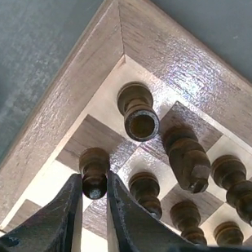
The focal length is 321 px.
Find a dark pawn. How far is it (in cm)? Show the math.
Location: (94, 168)
Opposite edges: (81, 173), (106, 173)
Apparent size = 106 - 81 = 25 px
Real size ≈ 1.2 cm
Distance from the camera = focal length * real size / apparent size = 321 * 1.2 / 25 = 15.4 cm
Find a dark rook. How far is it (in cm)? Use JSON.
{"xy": [136, 110], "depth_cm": 12.0}
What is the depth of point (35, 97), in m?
0.175
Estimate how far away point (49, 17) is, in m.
0.156
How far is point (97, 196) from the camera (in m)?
0.142
